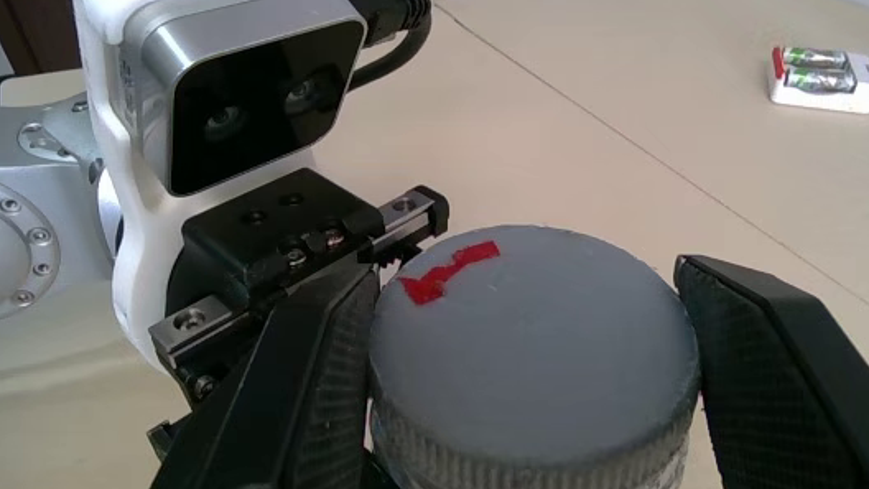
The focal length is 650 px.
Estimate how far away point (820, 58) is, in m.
0.507
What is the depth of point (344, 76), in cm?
14.2
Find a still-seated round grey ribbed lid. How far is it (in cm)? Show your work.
Position in the image: (529, 358)
Opposite edges: (372, 367), (697, 367)
Size in the image = 697 − 372 = 325 px
Actual size ≈ 4.5 cm
Depth = focal length × actual size ÷ size in the image = 650 × 4.5 ÷ 325 = 9.0 cm
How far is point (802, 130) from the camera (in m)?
0.464
